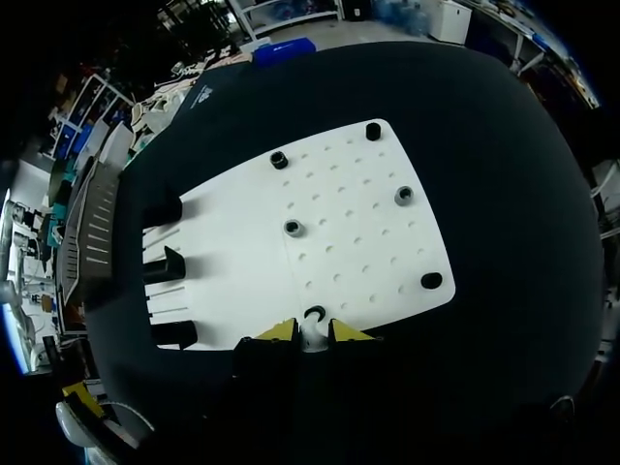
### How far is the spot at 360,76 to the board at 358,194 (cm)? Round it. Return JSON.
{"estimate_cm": 16}

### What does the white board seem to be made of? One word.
Plastic

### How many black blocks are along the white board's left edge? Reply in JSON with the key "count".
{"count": 3}

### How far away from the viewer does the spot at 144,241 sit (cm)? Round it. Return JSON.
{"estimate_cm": 19}

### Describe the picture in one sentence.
A wide-angle view from a gripper with yellow-tipped fingers shows a white board with rows of dimples and several small black and grey cylindrical pieces on a dark surface, in a cluttered workshop-like room.

